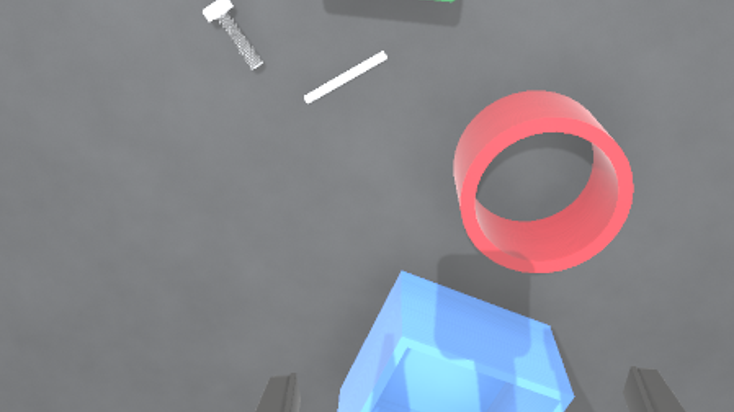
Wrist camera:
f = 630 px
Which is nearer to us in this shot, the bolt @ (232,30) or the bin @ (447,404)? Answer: the bolt
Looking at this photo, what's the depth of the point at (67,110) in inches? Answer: roughly 14.6 inches
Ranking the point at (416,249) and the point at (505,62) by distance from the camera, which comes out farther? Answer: the point at (416,249)
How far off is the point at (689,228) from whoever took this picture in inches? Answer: roughly 15.2 inches
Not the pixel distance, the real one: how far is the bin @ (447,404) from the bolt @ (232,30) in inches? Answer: roughly 11.5 inches
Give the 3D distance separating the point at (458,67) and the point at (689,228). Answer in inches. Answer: roughly 7.1 inches
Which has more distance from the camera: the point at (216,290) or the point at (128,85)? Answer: the point at (216,290)
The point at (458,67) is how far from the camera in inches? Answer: roughly 13.8 inches
